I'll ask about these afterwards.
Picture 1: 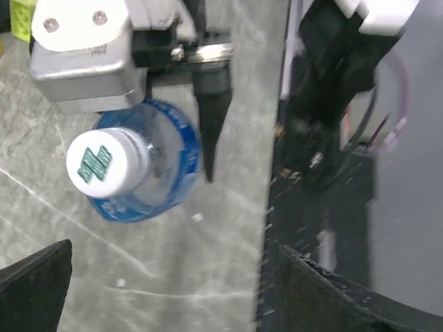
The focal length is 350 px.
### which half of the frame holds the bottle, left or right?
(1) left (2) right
(1) left

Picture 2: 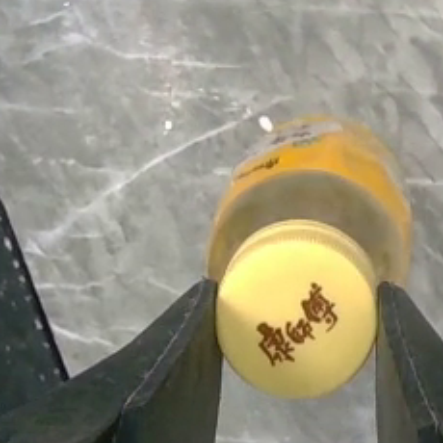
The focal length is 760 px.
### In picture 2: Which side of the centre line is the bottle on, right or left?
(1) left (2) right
(2) right

